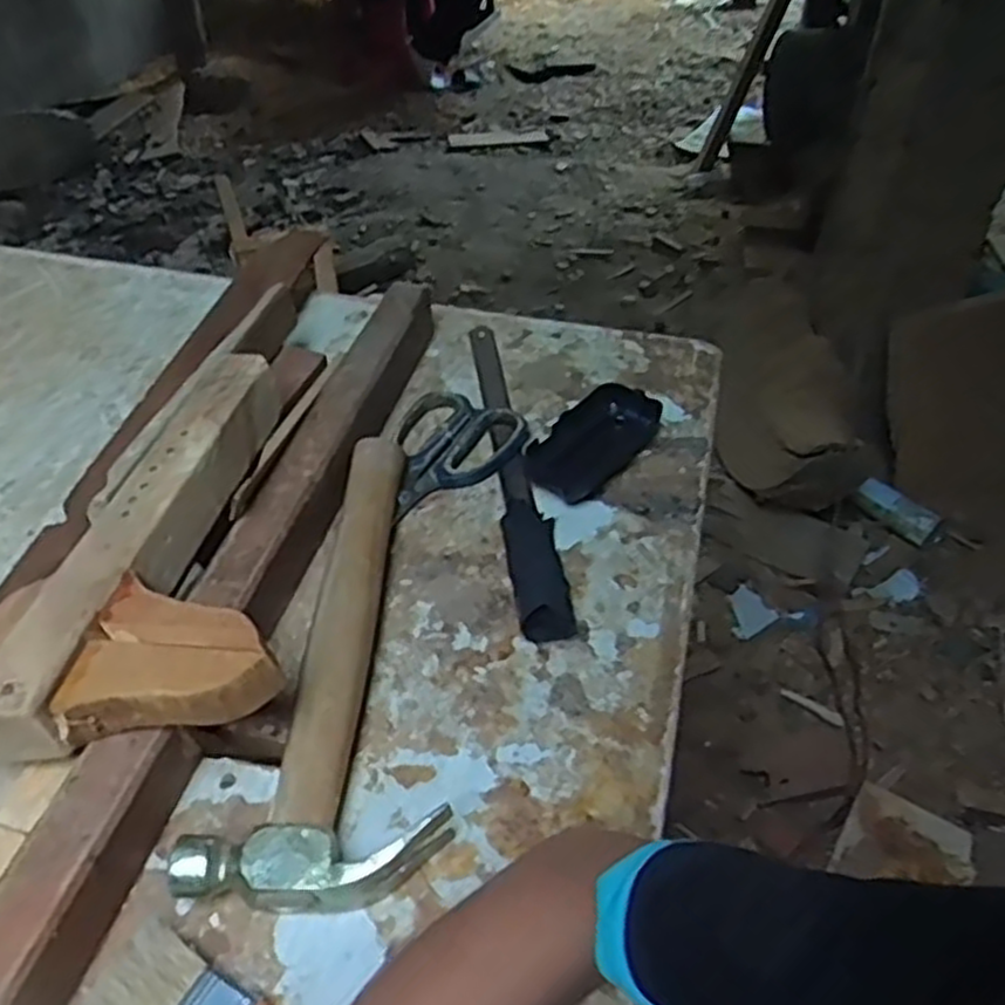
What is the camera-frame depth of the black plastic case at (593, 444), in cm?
61.4
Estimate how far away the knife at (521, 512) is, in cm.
61.6
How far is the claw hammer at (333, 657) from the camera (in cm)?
49.0
